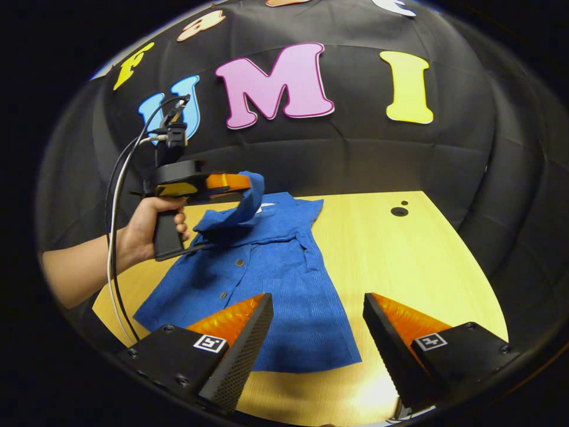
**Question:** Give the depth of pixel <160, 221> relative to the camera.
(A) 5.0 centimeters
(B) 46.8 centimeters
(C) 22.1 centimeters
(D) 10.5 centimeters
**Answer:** C

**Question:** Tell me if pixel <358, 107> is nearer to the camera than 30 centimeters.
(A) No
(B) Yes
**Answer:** A

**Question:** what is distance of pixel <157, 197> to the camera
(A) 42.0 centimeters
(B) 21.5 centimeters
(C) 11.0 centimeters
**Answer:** B

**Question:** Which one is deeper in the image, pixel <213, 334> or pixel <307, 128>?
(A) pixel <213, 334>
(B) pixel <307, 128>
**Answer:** B

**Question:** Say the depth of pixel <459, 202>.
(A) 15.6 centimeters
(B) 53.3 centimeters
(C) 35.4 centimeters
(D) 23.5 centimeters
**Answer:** B

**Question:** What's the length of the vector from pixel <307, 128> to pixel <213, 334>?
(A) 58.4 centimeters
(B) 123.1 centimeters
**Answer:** A

